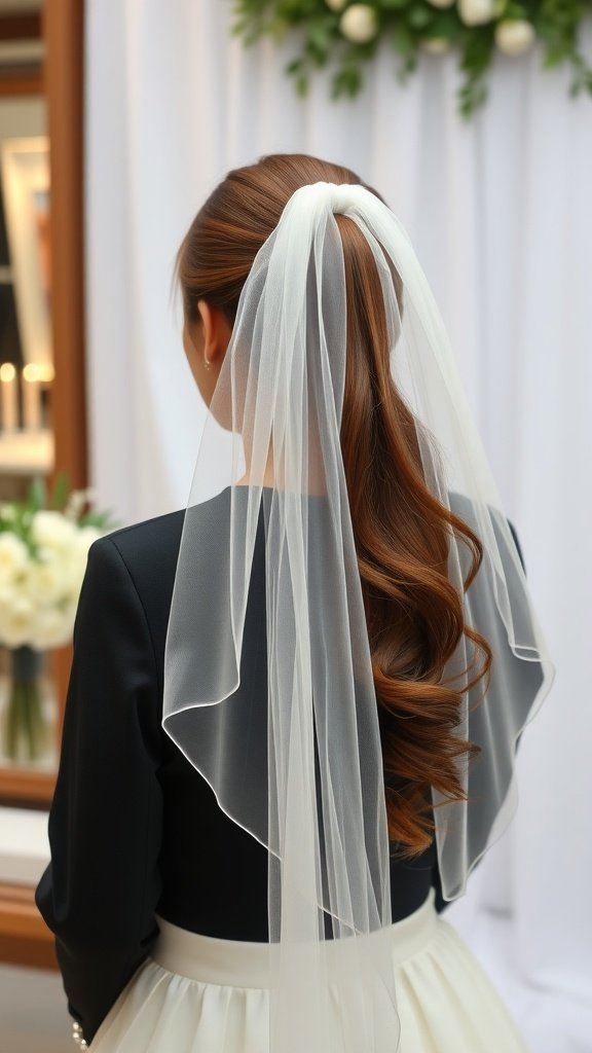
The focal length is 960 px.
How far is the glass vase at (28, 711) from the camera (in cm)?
164.6
